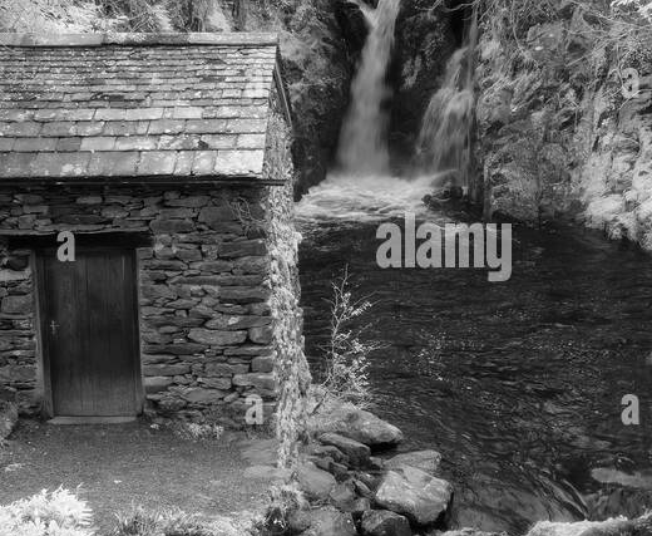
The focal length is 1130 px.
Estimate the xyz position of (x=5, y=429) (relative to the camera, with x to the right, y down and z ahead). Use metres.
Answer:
(-2.75, 1.41, 10.07)

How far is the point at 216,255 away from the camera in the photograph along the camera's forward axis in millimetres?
9935

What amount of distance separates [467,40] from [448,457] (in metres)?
13.7

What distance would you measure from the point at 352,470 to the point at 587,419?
2.84 meters

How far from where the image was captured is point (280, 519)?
8977 millimetres

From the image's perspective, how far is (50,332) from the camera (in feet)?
34.4

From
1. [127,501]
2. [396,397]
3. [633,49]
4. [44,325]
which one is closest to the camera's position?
[127,501]

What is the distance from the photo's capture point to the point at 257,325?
995cm

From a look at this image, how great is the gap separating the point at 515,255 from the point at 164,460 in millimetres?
10145

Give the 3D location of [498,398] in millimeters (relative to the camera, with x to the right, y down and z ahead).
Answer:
(1938, 1466, 12527)

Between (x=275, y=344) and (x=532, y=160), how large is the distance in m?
12.0

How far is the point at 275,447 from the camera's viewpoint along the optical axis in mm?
9700

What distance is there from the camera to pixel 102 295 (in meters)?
10.3

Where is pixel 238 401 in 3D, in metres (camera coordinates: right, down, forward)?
(-0.75, 1.17, 10.03)

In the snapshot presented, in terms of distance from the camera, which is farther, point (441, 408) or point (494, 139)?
point (494, 139)

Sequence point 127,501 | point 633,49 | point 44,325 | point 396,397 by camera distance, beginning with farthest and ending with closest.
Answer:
point 633,49 → point 396,397 → point 44,325 → point 127,501

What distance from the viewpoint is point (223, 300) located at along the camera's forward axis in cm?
997

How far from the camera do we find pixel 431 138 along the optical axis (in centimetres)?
2322

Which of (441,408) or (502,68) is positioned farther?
(502,68)

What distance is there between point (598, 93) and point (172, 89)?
12.7 metres

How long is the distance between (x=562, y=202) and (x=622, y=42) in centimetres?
310

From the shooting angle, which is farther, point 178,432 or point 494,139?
point 494,139

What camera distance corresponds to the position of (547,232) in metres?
19.8
